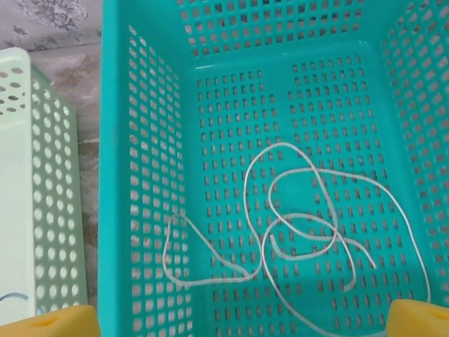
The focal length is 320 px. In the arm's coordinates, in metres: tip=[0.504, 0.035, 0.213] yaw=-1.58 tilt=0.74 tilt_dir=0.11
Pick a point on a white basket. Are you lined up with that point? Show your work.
White basket: pixel (29, 269)
Where the gripper would land, going straight down: (267, 302)
Gap right in the picture ~ -0.161 m
Gap up in the picture ~ 0.026 m
Picture right, in the arm's axes = (cos(yaw), sin(yaw)) = (cos(-1.58), sin(-1.58)) = (-0.009, -1.000)
Picture up, in the arm's axes = (-sin(yaw), cos(yaw)) = (1.000, -0.009)
Move = gap right * picture right + gap up * picture up = -0.161 * (-0.009, -1.000) + 0.026 * (1.000, -0.009) = (0.027, 0.161) m
Target = tip + move = (0.504, 0.035) + (0.027, 0.161) = (0.531, 0.196) m
Distance to move = sqrt(0.027**2 + 0.161**2) = 0.163 m
Lined up (within 0.02 m)? 0.163 >= 0.02, so no
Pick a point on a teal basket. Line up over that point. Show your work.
Teal basket: pixel (382, 85)
Where the gripper would land, going straight down: (267, 302)
Gap right in the picture ~ 0.118 m
Gap up in the picture ~ 0.195 m
Picture right, in the arm's axes = (cos(yaw), sin(yaw)) = (cos(-1.58), sin(-1.58)) = (-0.009, -1.000)
Picture up, in the arm's axes = (-sin(yaw), cos(yaw)) = (1.000, -0.009)
Move = gap right * picture right + gap up * picture up = 0.118 * (-0.009, -1.000) + 0.195 * (1.000, -0.009) = (0.194, -0.120) m
Target = tip + move = (0.504, 0.035) + (0.194, -0.120) = (0.698, -0.085) m
Distance to move = sqrt(0.194**2 + (-0.120)**2) = 0.228 m
Lined up to begin with (within 0.02 m)? 0.228 >= 0.02, so no
